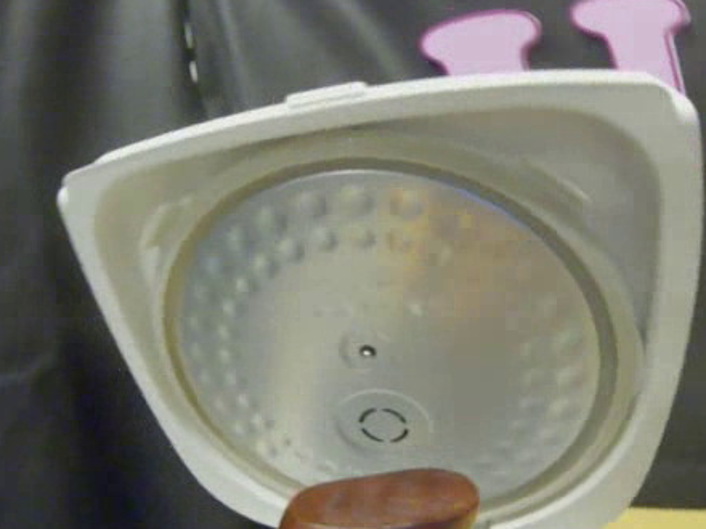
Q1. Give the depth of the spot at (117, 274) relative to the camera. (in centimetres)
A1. 18.6

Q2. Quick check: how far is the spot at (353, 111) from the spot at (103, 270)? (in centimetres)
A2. 11.4

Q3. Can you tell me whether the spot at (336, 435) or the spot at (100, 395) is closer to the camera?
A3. spot at (336, 435)

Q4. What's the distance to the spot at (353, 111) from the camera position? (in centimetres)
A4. 14.3

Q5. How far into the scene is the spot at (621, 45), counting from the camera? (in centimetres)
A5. 45.8

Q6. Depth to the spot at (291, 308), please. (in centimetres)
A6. 19.0

